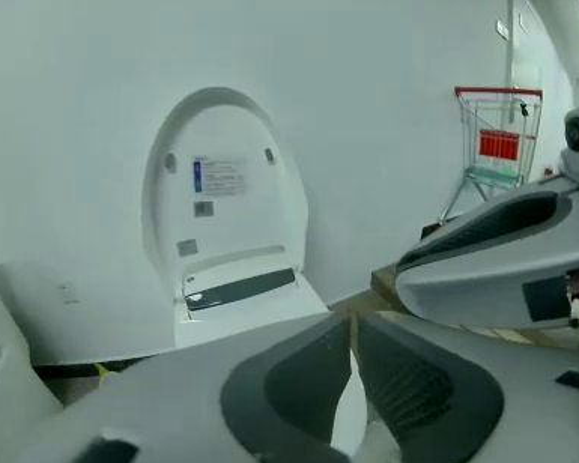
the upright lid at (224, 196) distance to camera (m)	0.658
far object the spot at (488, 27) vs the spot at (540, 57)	spot at (540, 57)
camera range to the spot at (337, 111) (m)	0.742
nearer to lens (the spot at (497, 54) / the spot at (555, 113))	spot at (497, 54)
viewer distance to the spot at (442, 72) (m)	0.802
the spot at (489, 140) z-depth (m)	0.881
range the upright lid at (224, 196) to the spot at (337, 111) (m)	0.489
